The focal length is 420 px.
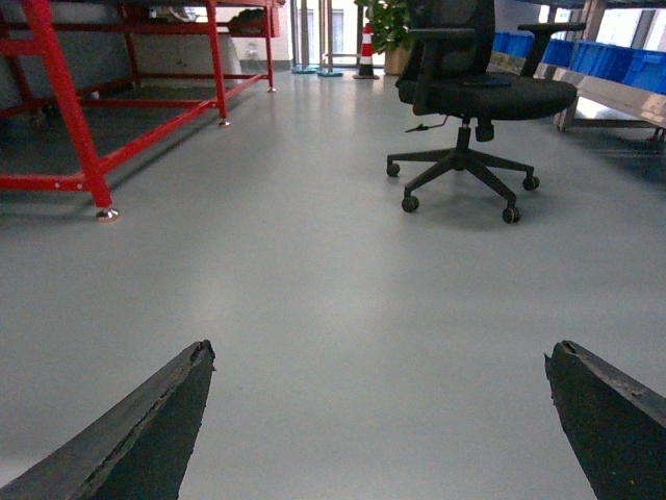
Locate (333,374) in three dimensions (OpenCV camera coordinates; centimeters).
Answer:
(-1.4, 24.4, 87.3)

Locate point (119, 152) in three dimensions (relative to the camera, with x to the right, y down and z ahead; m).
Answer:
(-0.900, -0.432, 1.680)

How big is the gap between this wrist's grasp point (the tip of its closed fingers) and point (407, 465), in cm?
69.3

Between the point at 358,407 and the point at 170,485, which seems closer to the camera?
the point at 170,485

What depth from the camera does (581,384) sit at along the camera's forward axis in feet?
0.28

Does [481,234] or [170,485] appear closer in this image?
[170,485]

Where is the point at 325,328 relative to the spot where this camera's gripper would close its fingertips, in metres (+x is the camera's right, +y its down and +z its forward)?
(-0.045, 0.145, 0.895)

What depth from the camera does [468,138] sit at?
5.417 ft

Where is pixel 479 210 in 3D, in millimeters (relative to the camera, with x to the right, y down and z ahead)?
(532, -183, 1589)

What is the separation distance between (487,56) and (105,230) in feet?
5.34

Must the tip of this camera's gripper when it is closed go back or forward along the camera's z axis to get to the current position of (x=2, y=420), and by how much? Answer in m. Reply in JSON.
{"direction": "forward", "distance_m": 0.667}

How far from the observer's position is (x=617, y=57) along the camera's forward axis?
193.7cm

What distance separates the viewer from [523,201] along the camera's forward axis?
1672 mm

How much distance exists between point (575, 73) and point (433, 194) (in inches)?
47.97

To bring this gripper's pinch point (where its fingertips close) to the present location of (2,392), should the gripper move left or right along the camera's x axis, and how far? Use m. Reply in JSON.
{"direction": "left", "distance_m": 0.681}

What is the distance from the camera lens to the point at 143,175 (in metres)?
1.88

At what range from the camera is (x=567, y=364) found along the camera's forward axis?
9.0 centimetres

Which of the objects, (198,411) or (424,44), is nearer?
(198,411)

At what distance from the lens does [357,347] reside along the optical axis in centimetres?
94.4

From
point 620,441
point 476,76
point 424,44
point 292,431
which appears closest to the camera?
point 620,441

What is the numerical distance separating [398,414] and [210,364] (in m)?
0.75

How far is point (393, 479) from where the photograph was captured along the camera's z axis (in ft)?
2.23

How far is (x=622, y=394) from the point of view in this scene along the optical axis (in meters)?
0.08

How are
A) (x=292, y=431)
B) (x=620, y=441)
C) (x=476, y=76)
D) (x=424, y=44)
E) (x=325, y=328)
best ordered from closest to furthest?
(x=620, y=441) → (x=292, y=431) → (x=325, y=328) → (x=424, y=44) → (x=476, y=76)

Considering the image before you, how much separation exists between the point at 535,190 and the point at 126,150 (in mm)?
1736

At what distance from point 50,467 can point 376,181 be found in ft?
5.99

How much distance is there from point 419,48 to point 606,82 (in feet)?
3.44
